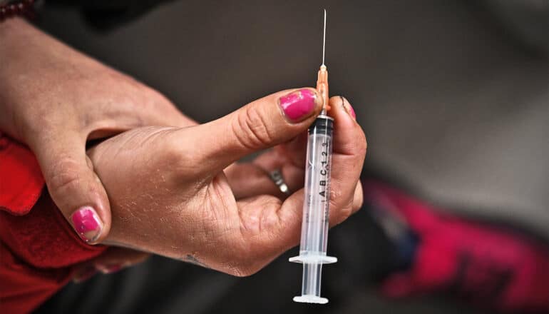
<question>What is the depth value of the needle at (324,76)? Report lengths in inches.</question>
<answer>The needle at (324,76) sits about 14.5 inches away.</answer>
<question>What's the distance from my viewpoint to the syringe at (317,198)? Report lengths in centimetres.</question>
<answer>It's about 37.6 centimetres away.</answer>
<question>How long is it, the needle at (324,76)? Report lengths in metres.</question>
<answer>Around 0.046 metres long.</answer>
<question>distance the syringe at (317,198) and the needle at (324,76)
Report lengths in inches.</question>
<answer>Looks like 2.1 inches.</answer>
